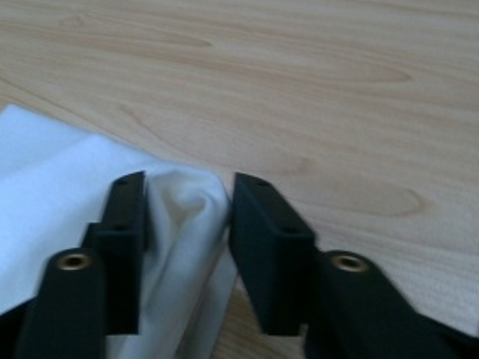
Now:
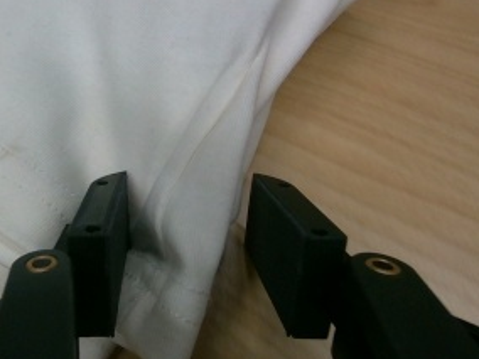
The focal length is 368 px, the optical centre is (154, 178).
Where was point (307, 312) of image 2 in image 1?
on the gripper
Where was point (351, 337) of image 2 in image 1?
on the gripper
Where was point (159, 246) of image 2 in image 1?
moved
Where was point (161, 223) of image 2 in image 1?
moved
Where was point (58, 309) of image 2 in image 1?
on the gripper
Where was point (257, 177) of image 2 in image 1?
on the gripper
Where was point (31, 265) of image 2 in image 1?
on the gripper
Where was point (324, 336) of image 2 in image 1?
on the gripper
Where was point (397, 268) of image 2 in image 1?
on the gripper
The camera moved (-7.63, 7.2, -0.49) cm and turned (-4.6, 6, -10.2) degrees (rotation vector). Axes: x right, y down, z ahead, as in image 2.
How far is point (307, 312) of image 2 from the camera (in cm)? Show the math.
In image 1: it moves with the camera, so can't triangulate
Depth ≈ 7.1 cm
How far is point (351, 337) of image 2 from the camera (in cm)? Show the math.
In image 1: it moves with the camera, so can't triangulate
Depth ≈ 6.1 cm
